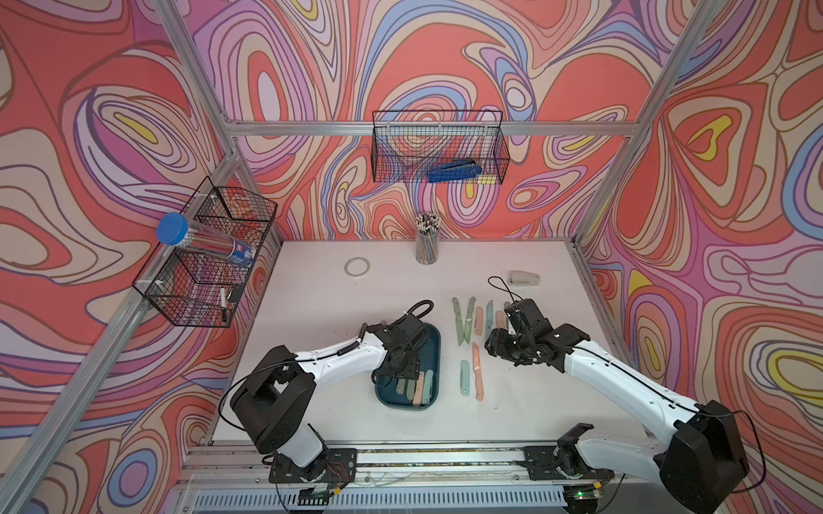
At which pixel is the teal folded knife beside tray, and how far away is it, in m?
(464, 365), 0.910 m
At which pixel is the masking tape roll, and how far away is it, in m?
(356, 267), 1.144 m
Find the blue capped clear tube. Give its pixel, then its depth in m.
(173, 228), 0.638 m
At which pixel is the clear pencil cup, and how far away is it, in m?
(427, 240), 1.066 m
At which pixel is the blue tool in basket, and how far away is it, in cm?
(450, 172), 83.9 cm
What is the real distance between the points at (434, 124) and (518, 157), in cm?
30.6
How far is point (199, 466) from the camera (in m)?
0.76
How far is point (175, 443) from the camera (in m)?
0.73
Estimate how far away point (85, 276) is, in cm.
53.3
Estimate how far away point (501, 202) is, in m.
1.14
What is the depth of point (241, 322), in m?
1.01
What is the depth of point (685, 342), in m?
0.77
